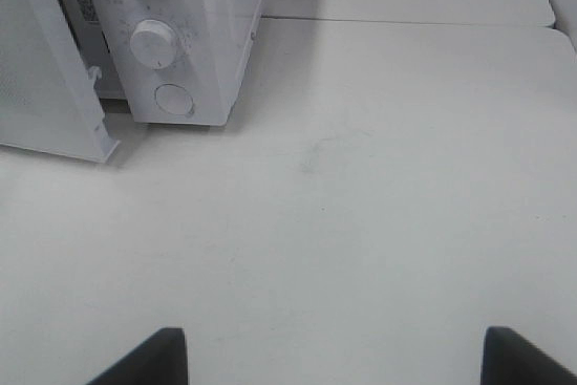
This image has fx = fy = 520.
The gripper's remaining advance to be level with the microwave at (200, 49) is 38.4 cm.
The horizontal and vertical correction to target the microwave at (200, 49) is 10.9 cm left and 5.3 cm up.
